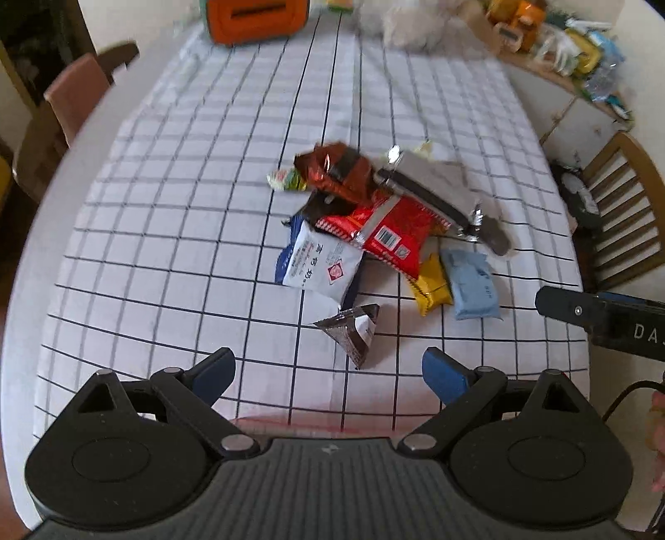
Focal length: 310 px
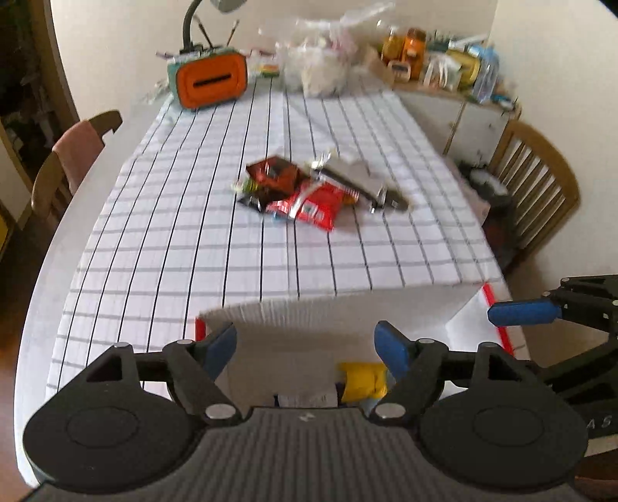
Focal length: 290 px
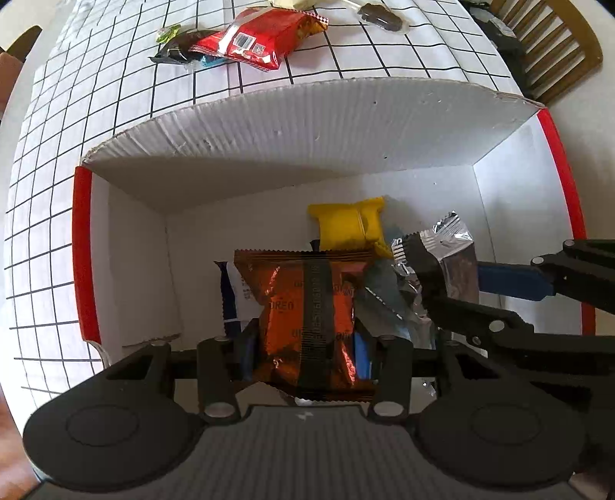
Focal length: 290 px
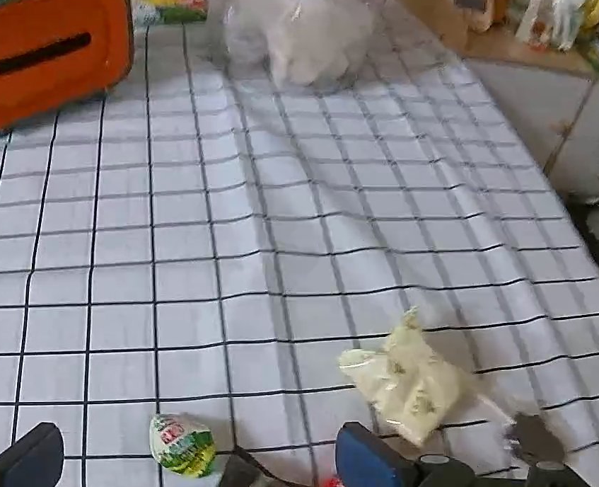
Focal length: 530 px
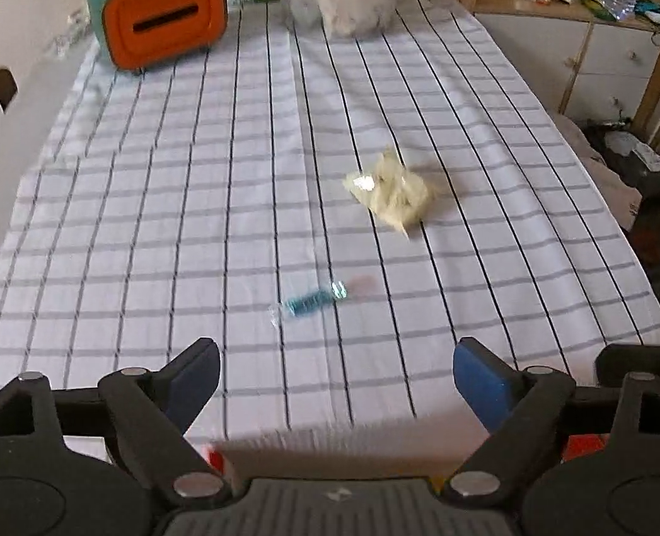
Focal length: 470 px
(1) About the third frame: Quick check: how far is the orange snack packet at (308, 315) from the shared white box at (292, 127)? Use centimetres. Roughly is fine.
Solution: Around 10 cm
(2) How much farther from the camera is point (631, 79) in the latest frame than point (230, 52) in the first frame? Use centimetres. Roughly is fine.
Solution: 45 cm
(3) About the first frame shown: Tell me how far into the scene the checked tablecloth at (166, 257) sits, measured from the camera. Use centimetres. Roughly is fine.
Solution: Around 30 cm
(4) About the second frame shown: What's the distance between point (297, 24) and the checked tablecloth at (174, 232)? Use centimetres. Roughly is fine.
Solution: Around 64 cm
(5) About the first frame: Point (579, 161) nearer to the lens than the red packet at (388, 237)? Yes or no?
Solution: No
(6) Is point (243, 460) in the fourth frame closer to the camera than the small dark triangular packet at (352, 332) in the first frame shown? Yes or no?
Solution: No
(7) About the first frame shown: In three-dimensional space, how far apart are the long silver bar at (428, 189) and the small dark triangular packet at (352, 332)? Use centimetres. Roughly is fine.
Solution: Around 17 cm
